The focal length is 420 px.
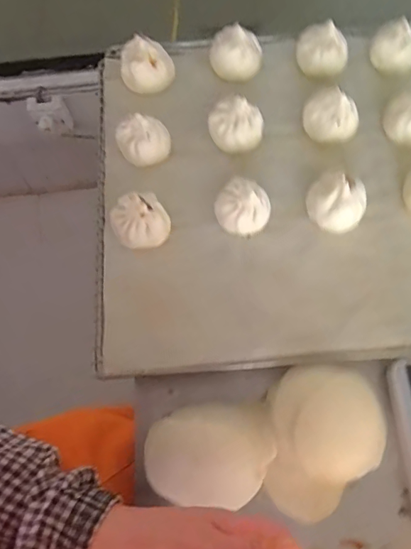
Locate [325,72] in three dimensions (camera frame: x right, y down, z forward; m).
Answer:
(0.140, -0.231, 0.502)

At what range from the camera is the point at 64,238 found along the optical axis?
1431 mm

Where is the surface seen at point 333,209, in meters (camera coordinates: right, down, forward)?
(0.123, -0.061, 0.400)

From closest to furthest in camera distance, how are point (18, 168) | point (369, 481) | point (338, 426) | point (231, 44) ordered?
point (338, 426) < point (369, 481) < point (231, 44) < point (18, 168)

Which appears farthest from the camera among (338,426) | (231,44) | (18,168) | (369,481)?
(18,168)

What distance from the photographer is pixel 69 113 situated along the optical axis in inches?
44.88

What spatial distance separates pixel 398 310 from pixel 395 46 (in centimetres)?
30.5

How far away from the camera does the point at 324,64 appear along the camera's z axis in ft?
1.613

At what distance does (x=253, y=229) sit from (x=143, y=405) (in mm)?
212

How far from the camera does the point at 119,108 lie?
0.531 m

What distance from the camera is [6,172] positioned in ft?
4.309

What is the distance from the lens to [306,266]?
409 millimetres

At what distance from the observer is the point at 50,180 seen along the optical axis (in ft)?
4.497

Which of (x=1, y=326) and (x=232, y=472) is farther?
(x=1, y=326)

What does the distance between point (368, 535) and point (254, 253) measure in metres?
0.283

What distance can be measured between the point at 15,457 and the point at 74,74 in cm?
105.7

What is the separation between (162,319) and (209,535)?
20.5cm

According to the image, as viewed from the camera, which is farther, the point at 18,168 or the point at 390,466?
the point at 18,168

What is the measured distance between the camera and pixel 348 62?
51.4 cm

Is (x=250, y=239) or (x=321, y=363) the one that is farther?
(x=250, y=239)

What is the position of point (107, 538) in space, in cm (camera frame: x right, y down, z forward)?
(-6.0, 16.4, 25.2)

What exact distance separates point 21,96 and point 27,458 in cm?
107.4

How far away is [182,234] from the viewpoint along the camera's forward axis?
445 mm
